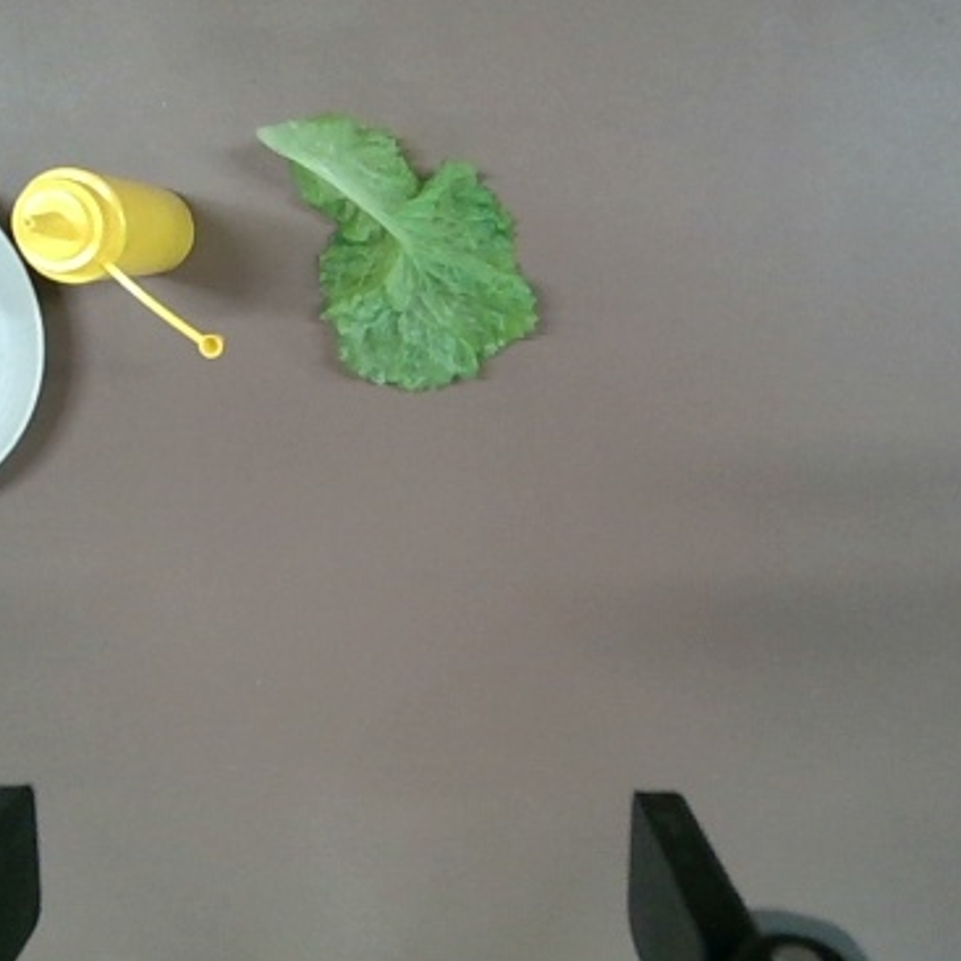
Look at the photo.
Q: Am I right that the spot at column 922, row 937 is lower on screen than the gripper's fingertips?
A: yes
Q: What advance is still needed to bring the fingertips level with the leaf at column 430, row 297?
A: about 15.6 inches
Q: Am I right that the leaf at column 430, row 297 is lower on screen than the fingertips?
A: no
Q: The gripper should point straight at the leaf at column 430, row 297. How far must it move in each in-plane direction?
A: 1.0 inches right; 3.7 inches up
